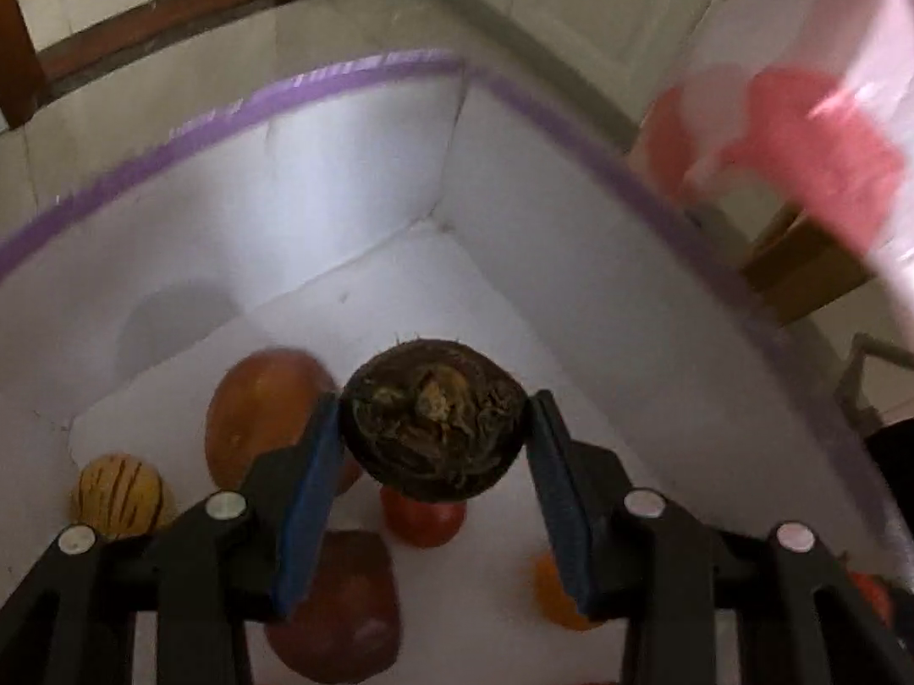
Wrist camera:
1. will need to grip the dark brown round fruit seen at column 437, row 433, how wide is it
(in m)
0.040 m
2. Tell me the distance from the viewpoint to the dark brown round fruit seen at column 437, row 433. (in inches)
4.1 in
